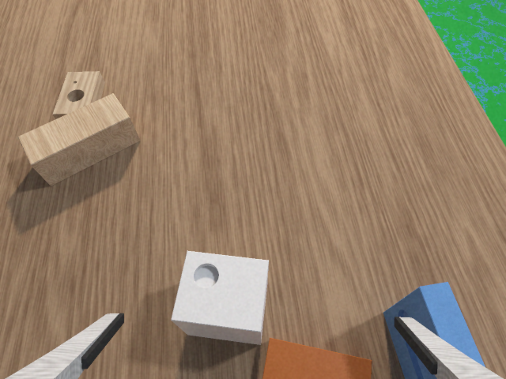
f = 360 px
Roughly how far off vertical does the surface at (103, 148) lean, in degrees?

0°

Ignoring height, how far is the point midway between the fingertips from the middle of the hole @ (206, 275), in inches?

2.8 inches

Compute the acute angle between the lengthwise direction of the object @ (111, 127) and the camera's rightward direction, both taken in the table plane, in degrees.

35°

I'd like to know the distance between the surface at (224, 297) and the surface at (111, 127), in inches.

9.5 inches

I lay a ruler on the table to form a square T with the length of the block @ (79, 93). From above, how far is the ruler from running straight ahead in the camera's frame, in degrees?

89°

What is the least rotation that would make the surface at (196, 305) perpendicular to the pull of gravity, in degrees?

0°

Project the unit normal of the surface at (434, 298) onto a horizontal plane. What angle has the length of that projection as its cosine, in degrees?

90°

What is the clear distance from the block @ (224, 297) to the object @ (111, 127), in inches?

7.5 inches

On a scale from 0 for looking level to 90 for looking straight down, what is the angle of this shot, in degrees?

59°

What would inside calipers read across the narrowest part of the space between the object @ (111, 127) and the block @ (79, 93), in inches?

0.5 inches

